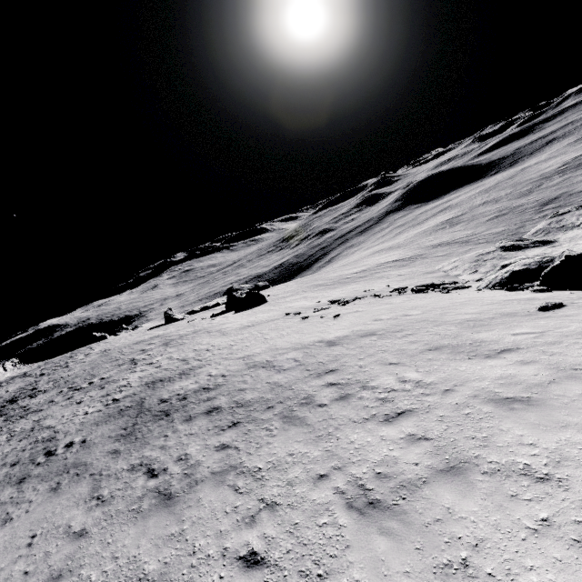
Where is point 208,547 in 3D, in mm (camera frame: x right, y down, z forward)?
(-1700, 5307, 6012)

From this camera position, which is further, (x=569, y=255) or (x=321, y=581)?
(x=569, y=255)

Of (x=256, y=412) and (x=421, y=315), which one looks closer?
(x=256, y=412)

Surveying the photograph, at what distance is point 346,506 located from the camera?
568 cm

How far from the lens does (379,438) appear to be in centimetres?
714

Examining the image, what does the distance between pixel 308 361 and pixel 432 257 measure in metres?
36.8

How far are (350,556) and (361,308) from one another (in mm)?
17825

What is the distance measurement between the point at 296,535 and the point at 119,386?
18.7 meters

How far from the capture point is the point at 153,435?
11.8 m

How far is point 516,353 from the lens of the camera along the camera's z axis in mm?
8773

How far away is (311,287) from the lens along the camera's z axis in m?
45.5

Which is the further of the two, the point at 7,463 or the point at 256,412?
the point at 7,463

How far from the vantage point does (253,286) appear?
70.6 metres

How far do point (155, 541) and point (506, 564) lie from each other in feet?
22.8

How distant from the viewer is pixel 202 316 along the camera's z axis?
42.8 metres

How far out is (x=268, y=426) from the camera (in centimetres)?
940

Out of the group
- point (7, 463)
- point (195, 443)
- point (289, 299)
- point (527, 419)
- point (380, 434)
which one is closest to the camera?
point (527, 419)

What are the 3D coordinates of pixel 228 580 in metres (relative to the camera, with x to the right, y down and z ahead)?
(-1.11, 5.17, 5.20)

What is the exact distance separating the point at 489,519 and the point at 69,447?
16.8 meters

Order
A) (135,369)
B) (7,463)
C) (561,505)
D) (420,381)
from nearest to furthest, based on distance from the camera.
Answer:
(561,505) < (420,381) < (7,463) < (135,369)

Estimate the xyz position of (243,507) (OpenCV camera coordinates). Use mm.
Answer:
(-1093, 4967, 6664)

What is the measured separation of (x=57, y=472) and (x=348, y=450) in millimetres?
12437

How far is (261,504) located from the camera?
656cm
